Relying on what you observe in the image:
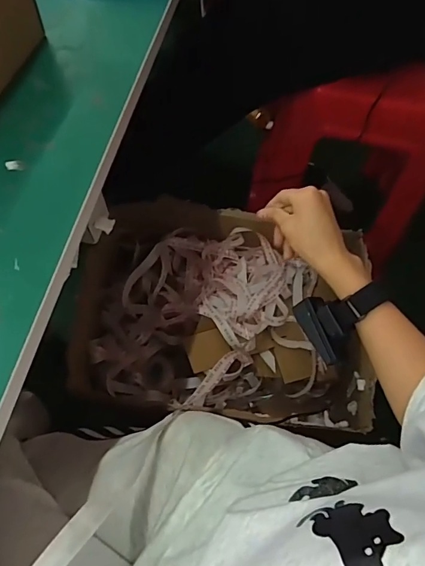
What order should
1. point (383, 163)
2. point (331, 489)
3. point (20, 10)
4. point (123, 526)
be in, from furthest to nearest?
point (383, 163), point (123, 526), point (20, 10), point (331, 489)

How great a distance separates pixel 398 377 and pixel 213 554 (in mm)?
216

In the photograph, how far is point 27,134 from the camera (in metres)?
0.38

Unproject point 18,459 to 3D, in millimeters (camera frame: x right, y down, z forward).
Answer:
(-215, 196, 464)

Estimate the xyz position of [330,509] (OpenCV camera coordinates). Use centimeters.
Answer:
(7.0, 13.5, 24.9)

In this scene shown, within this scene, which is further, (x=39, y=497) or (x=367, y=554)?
(x=39, y=497)

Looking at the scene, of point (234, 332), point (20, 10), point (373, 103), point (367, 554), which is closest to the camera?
point (367, 554)

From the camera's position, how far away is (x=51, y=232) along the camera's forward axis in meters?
0.33

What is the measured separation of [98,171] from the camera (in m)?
0.36

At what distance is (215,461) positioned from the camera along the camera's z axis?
421 millimetres

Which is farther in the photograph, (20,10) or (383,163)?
(383,163)

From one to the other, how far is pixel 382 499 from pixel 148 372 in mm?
632

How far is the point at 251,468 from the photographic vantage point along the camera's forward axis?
1.298ft

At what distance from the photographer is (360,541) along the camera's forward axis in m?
0.21

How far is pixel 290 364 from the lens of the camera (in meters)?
0.80

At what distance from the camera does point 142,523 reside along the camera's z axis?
41.1 centimetres

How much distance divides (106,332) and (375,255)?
25.19 inches

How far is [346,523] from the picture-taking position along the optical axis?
22.6cm

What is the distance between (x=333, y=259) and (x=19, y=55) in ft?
1.18

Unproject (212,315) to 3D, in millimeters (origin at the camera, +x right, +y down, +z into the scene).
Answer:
(-1, 58, 760)

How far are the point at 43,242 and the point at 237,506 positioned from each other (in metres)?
0.26

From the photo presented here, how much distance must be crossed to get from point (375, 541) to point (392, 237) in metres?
0.84

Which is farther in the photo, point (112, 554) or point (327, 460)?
point (112, 554)
